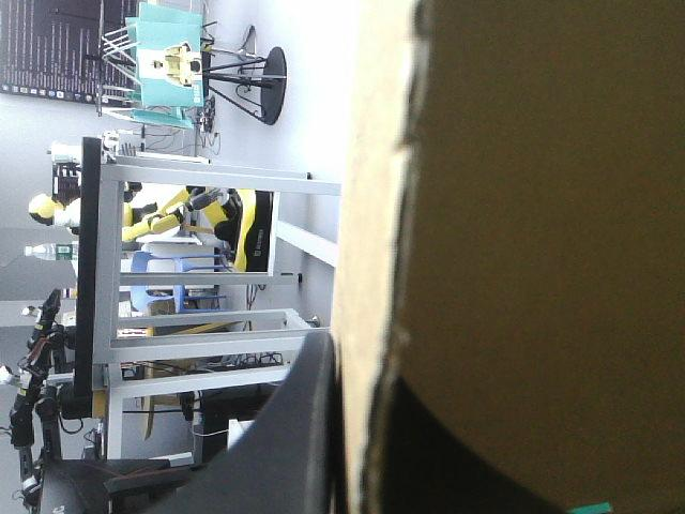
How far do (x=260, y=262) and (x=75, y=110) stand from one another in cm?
181.2

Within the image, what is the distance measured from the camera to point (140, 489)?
1.337 metres

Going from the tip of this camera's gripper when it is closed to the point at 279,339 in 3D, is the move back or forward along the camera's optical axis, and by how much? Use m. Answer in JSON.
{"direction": "forward", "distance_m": 1.639}

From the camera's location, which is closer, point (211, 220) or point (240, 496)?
point (240, 496)

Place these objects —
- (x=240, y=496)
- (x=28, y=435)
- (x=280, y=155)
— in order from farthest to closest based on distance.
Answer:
(x=280, y=155) → (x=28, y=435) → (x=240, y=496)

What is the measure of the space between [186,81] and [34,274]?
178.8 cm

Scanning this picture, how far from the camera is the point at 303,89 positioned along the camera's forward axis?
2.680m

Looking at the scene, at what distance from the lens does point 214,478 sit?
0.214 feet

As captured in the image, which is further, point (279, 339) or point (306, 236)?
point (306, 236)

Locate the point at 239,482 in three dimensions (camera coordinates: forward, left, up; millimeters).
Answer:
(64, 12, -30)

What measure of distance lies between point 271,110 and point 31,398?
2.125 meters

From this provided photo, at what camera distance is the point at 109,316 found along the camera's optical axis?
1.398m

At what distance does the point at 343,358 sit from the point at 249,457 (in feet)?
0.115

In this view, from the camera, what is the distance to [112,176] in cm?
145.0

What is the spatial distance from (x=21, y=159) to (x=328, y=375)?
13.846ft

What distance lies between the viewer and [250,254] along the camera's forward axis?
317.3cm

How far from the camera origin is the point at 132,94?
308.2 centimetres

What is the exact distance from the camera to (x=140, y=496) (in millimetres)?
1339

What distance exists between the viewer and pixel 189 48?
2.937 m

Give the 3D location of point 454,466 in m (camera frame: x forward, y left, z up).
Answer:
(0.068, -0.015, -0.030)

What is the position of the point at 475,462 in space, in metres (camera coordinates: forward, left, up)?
(0.069, -0.018, -0.030)

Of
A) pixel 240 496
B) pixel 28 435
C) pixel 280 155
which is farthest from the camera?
pixel 280 155

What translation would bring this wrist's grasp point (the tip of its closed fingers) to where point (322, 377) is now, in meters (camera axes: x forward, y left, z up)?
(-0.026, 0.004, 0.005)

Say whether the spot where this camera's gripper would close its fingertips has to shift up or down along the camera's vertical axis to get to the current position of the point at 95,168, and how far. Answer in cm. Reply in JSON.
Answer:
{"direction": "up", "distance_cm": 18.7}

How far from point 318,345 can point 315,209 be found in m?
2.513

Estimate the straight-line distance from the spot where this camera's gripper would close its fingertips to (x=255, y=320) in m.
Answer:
2.862
